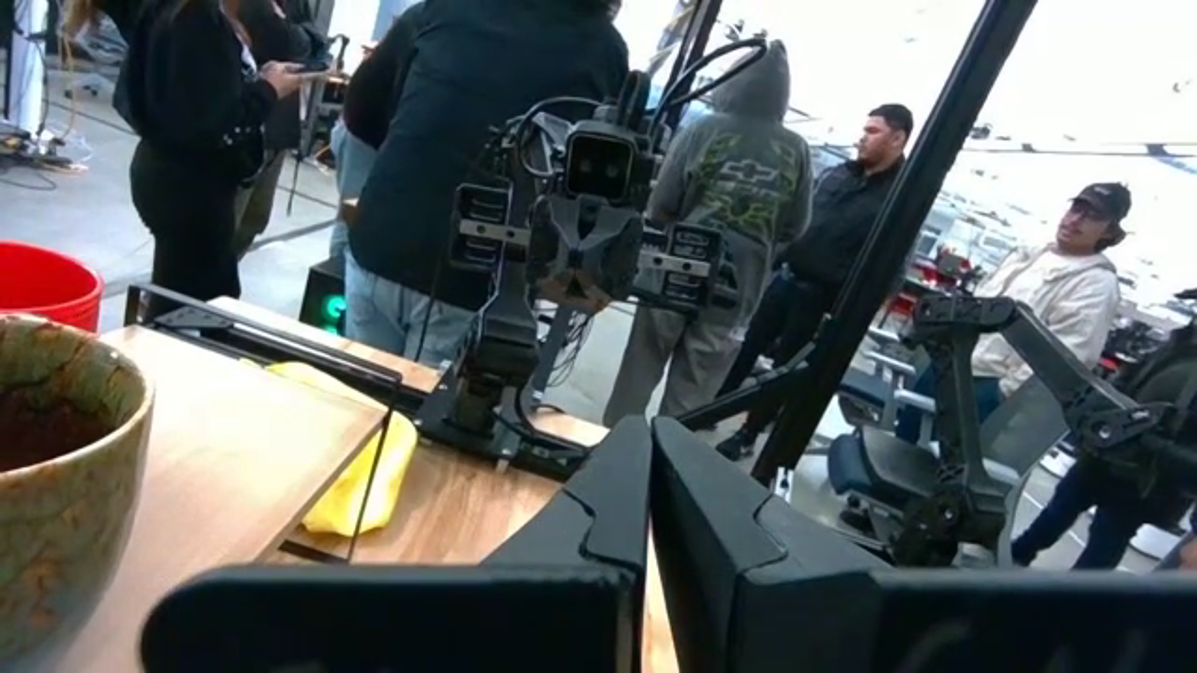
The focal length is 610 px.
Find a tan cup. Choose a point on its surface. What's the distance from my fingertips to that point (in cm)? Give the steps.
Where the fingertips would meet: at (658, 447), depth ≈ 11.0 cm
Tan cup: at (77, 391), depth ≈ 21.4 cm
Forward = object depth − fingertip depth = 21.4 − 11.0 = 10.4 cm
Right of the fingertips ≈ -19.8 cm
Down from the fingertips ≈ -0.1 cm
Distance = √(forward² + right² + down²) = √(10.4² + (-19.8)² + (-0.1)²) = 22.4 cm
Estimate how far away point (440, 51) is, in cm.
104.6
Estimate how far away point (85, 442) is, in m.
0.215
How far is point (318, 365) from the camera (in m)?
0.779
